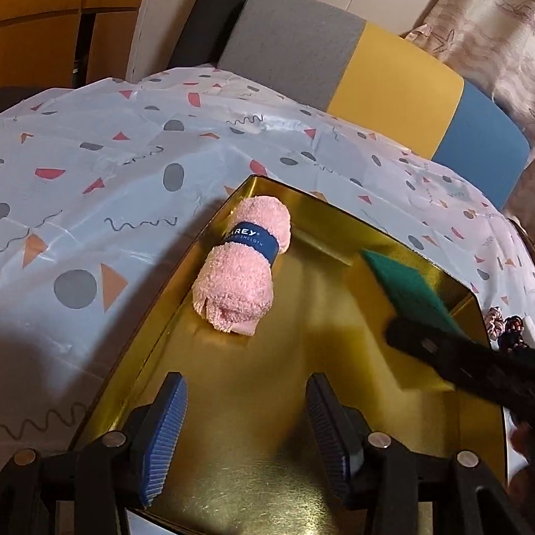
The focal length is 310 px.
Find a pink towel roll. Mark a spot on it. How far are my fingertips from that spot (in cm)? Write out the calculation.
Where the fingertips would meet: pixel (244, 377), depth ≈ 13.1 cm
Pink towel roll: pixel (243, 272), depth ≈ 20.6 cm
Forward = object depth - fingertip depth = 20.6 - 13.1 = 7.5 cm
Right of the fingertips ≈ -0.1 cm
Down from the fingertips ≈ -5.0 cm
Total distance = sqrt(forward^2 + right^2 + down^2) = sqrt(7.5^2 + (-0.1)^2 + (-5.0)^2) = 9.0 cm
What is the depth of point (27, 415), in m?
0.138
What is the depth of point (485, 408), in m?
0.200
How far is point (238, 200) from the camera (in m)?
0.259
